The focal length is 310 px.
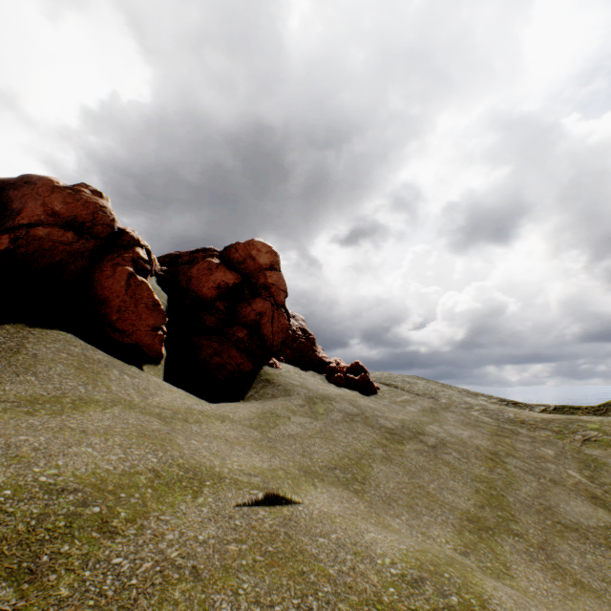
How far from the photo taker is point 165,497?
4039 mm

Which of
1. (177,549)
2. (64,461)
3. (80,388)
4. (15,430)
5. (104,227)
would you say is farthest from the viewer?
(104,227)

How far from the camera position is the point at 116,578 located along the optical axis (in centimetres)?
281

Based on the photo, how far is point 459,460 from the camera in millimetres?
11250

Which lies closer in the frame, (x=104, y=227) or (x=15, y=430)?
(x=15, y=430)

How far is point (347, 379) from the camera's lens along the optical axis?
18469mm

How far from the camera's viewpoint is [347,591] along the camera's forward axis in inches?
138

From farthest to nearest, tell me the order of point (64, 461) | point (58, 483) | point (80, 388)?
point (80, 388) → point (64, 461) → point (58, 483)

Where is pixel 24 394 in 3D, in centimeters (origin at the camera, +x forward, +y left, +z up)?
(584, 538, -171)

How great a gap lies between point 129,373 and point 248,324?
9882 mm

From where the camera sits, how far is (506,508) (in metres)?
8.84

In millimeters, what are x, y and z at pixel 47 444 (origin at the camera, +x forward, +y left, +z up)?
(4207, 3556, -1913)

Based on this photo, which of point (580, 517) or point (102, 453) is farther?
point (580, 517)

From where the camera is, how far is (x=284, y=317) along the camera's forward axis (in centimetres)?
2038

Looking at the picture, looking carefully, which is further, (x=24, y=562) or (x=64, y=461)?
(x=64, y=461)

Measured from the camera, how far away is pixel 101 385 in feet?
24.0

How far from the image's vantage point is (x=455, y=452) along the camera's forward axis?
11.8 m

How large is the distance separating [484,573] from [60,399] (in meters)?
8.61

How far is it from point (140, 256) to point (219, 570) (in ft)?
35.2

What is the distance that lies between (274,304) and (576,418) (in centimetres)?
3332

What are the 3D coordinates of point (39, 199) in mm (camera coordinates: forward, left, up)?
(9695, 8438, 3378)

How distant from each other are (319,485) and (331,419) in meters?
5.14

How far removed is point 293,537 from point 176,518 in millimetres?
1627
